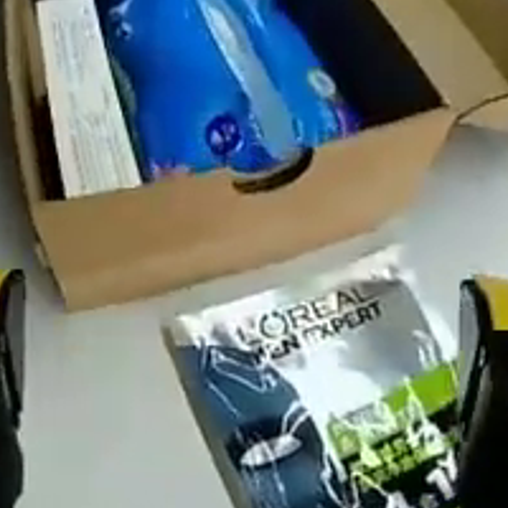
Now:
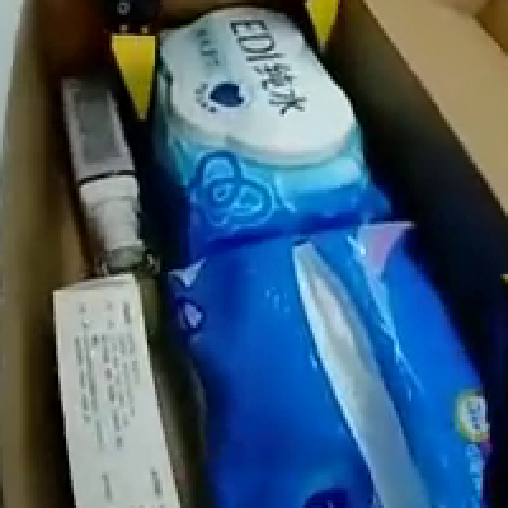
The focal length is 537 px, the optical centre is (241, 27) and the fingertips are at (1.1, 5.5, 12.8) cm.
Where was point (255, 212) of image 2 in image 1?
out of view
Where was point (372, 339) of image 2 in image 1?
[252, 39]
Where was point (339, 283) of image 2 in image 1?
[228, 8]
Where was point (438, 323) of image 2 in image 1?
[298, 39]
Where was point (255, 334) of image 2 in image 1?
[170, 30]
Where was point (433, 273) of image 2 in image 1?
[292, 15]
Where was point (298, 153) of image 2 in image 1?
out of view
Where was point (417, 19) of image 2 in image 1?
out of view
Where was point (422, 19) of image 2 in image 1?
out of view
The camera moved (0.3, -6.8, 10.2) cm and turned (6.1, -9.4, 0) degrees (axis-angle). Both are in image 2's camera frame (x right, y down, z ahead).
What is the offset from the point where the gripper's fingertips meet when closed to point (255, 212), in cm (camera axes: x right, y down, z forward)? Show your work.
Same point in image 1: out of view, so can't triangulate
Depth by eye ≈ 18.8 cm
Right of the camera ≈ 0.5 cm
Down from the camera ≈ 6.8 cm
Offset = (right, down, depth) − fingertips = (0.5, 6.8, 18.8) − (1.1, 5.5, 12.8) = (-0.6, 1.3, 6.0) cm
Between the fingers? no
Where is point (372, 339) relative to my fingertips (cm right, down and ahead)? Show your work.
Same point in image 1: (252, 39)
Lens distortion: too large to triangulate
Depth by eye ≈ 14.3 cm
Right of the camera ≈ 4.1 cm
Down from the camera ≈ 9.7 cm
Offset = (right, down, depth) − fingertips = (4.1, 9.7, 14.3) − (1.1, 5.5, 12.8) = (3.0, 4.2, 1.5) cm
Between the fingers? no
